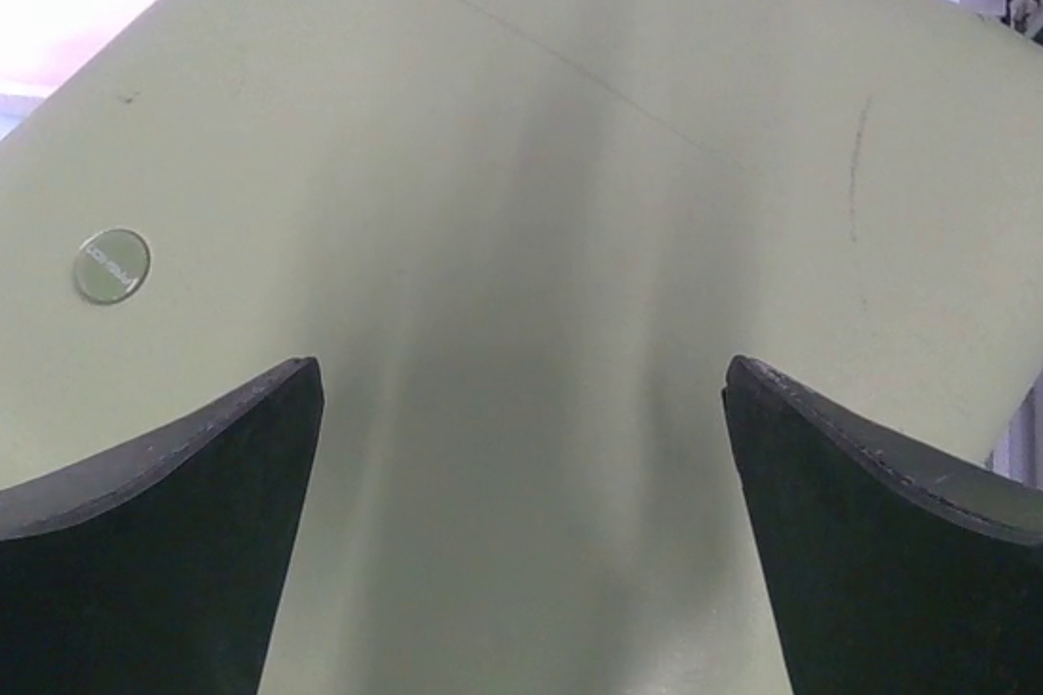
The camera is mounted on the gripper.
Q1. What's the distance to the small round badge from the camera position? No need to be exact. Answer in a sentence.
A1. The camera is separated from the small round badge by 0.26 m.

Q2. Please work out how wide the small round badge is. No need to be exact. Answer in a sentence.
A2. The small round badge is approximately 0.03 m in width.

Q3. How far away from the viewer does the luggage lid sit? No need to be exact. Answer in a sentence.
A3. The luggage lid lies at roughly 0.26 m from the camera.

